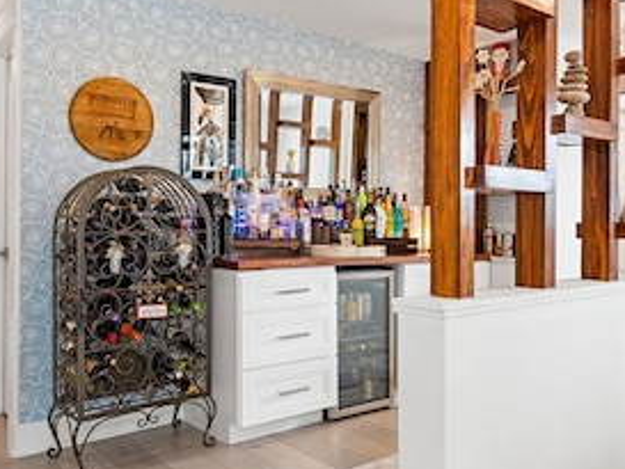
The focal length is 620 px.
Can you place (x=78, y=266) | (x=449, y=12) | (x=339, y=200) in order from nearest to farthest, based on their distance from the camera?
(x=449, y=12)
(x=78, y=266)
(x=339, y=200)

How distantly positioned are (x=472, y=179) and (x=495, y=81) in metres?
0.72

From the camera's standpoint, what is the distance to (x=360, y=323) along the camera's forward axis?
11.7ft

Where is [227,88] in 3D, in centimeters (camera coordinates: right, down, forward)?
(-48, -84, 355)

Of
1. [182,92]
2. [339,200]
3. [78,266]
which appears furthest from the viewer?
[339,200]

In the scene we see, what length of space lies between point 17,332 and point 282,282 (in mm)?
1252

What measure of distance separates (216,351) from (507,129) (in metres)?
2.86

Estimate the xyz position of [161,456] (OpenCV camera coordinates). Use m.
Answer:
(-0.68, 1.01, 2.89)

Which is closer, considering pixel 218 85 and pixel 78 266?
pixel 78 266

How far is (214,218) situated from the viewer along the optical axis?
10.8 feet

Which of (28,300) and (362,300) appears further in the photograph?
(362,300)

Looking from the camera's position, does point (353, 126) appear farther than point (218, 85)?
Yes

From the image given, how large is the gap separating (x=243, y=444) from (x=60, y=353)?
95 cm

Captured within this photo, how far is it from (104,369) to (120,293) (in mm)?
354

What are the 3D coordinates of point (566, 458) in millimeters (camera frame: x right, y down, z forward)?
(771, 677, 1876)

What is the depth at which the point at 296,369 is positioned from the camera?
3200mm

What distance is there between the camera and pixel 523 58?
1925 mm

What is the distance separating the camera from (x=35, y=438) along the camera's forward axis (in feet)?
9.66

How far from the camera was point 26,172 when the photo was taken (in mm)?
2935

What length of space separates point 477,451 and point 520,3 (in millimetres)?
1245

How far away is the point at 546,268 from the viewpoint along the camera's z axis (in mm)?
1872

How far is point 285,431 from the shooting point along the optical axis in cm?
326

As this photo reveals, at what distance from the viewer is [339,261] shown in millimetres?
3362
